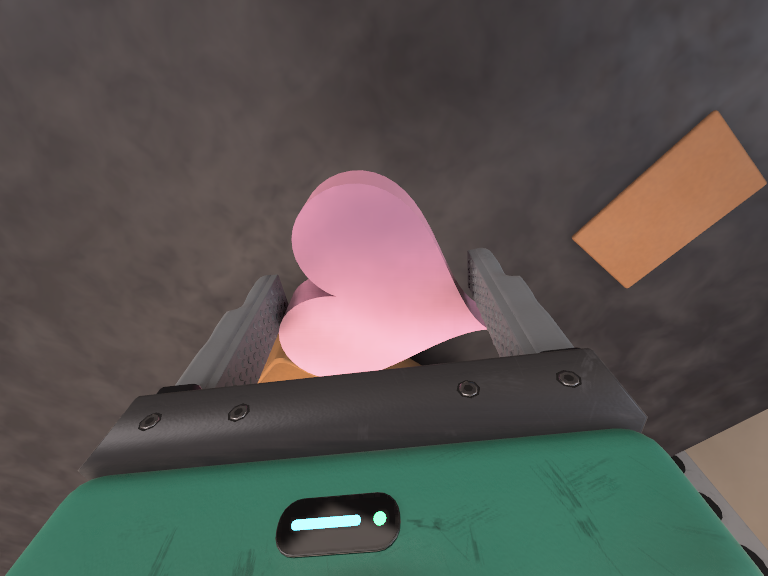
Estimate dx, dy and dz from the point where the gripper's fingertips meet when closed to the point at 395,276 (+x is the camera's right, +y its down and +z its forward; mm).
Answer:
(10, -1, -26)

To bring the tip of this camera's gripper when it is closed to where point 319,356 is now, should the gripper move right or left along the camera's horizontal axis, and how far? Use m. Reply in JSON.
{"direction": "left", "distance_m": 0.027}

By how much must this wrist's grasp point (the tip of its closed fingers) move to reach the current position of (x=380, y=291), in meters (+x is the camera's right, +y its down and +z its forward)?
(0.003, 0.006, -0.022)

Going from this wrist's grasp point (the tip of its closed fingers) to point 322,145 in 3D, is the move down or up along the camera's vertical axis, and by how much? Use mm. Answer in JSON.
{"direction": "up", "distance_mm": 108}

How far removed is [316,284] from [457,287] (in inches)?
2.47

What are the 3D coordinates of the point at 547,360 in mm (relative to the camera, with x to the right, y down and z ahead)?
(36, 16, 74)

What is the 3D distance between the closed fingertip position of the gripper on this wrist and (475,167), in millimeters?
162

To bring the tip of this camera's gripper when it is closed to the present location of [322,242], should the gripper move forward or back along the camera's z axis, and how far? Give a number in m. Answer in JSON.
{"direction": "back", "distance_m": 0.034}

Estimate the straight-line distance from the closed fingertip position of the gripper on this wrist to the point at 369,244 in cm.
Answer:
3.6

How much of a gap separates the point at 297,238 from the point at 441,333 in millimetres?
77

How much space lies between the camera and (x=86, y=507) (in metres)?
0.059

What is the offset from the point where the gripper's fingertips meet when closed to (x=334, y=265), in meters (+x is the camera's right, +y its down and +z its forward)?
(-0.015, -0.005, -0.029)

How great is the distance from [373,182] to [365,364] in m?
0.088

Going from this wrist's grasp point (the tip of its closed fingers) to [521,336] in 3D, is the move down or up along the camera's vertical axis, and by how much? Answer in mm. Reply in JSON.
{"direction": "down", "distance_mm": 19}

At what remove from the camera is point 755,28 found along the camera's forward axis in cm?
22.5

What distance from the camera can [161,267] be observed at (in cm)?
31.5

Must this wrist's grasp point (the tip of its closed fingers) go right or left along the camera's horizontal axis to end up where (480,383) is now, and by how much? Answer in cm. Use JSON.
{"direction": "right", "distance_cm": 2.6}

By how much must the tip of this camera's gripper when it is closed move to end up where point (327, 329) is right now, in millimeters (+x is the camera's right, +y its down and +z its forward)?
(-21, 23, -12)

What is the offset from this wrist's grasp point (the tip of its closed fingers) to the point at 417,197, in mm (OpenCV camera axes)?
(33, -73, 118)

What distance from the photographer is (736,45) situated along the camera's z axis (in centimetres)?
23.0
